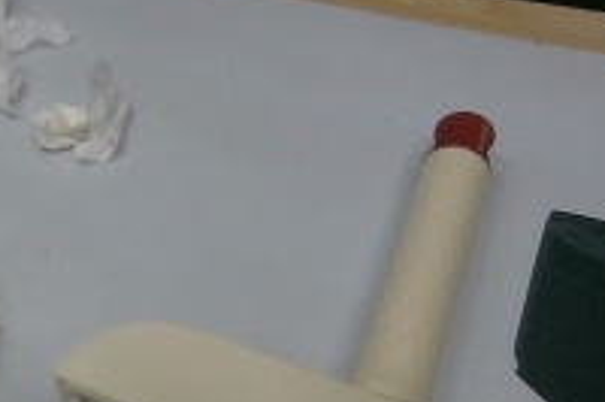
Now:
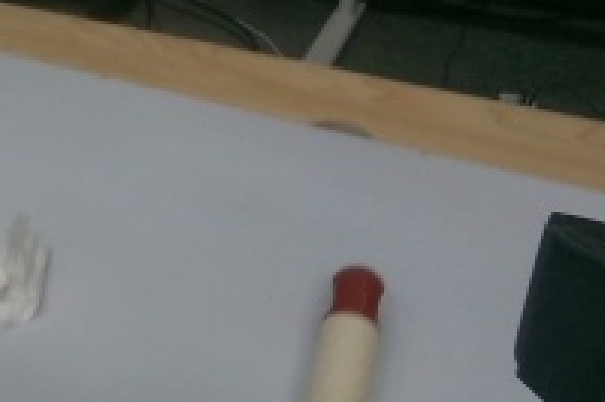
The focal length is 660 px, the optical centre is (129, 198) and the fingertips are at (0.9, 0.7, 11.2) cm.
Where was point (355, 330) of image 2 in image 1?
[463, 161]
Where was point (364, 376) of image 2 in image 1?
[471, 201]
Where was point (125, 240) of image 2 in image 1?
[210, 99]
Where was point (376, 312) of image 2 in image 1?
[486, 152]
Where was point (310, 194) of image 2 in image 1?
[410, 69]
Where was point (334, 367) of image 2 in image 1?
[437, 190]
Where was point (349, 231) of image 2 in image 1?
[453, 96]
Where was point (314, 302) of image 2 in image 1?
[412, 153]
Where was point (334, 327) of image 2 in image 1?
[438, 159]
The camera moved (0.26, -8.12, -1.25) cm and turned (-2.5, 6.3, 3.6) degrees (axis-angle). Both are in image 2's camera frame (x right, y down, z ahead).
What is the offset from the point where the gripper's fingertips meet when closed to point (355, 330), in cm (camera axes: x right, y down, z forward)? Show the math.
In image 1: (463, 161)
Lens distortion: small
Corrected for the turn = (463, 161) rotated by (2.5, -6.3, -3.6) degrees = (374, 117)
Shift in y = 117 - 330 = -213 px
Pixels from centre = 117 - 198 = -81 px
Depth = (focal length * move down - pixels from centre * move ahead) / shift = (660 * (-8.12) - (-81) * (-1.25)) / (-213) = (-5359.2 - 101.25) / (-213) = -5460.45 / (-213) = 25.6 cm
Right of the camera = (x - centre x) * depth / focal length = (355 - 129) * 25.6 / 660 = 8.8 cm
Down from the camera = (y - centre y) * depth / focal length = (330 - 198) * 25.6 / 660 = 5.1 cm
Offset = (right, down, depth) - fingertips = (8.8, 5.1, 25.6) - (0.9, 0.7, 11.2) = (7.9, 4.4, 14.4) cm
Between the fingers? no
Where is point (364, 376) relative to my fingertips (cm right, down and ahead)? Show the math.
In image 1: (471, 201)
Lens distortion: small
Corrected for the turn = (471, 201) rotated by (2.5, -6.3, -3.6) degrees = (383, 154)
Shift in y = 154 - 376 = -222 px
Pixels from centre = 154 - 198 = -44 px
Depth = (focal length * move down - pixels from centre * move ahead) / shift = (660 * (-8.12) - (-44) * (-1.25)) / (-222) = (-5359.2 - 55) / (-222) = -5414.2 / (-222) = 24.4 cm
Right of the camera = (x - centre x) * depth / focal length = (364 - 129) * 24.4 / 660 = 8.7 cm
Down from the camera = (y - centre y) * depth / focal length = (376 - 198) * 24.4 / 660 = 6.6 cm
Offset = (right, down, depth) - fingertips = (8.7, 6.6, 24.4) - (0.9, 0.7, 11.2) = (7.8, 5.9, 13.2) cm
Between the fingers? no
